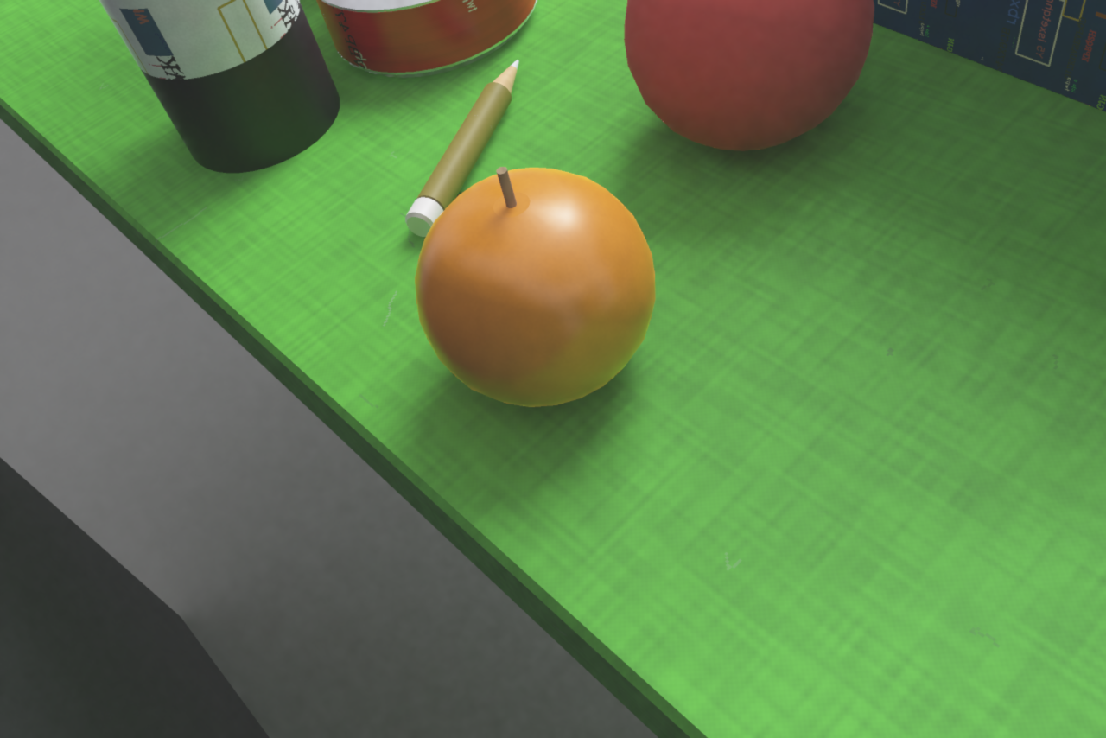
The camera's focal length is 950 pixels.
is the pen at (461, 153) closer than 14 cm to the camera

no

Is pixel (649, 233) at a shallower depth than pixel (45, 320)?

yes

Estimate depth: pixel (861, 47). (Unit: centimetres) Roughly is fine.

That's 27 cm.

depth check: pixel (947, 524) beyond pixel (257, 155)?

no

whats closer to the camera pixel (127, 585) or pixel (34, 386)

Pixel (127, 585), it seems.

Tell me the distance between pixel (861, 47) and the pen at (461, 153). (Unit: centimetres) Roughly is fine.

My estimate is 13 cm.

